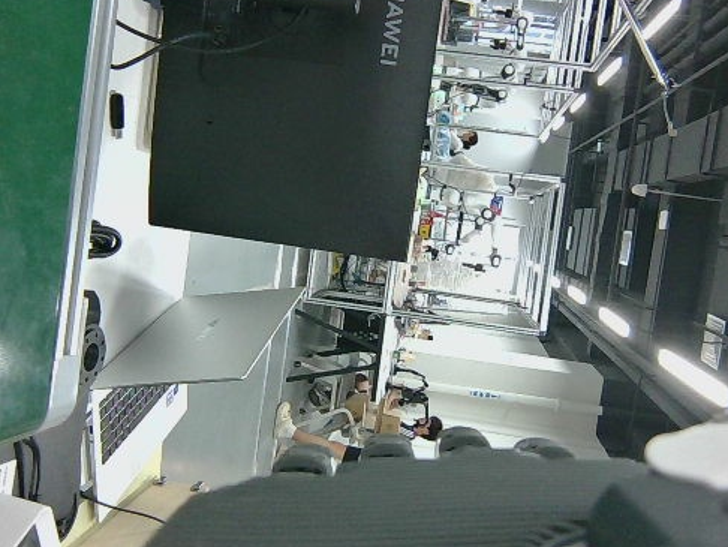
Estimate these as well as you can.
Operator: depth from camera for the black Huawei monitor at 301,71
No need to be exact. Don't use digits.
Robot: Eighty centimetres.
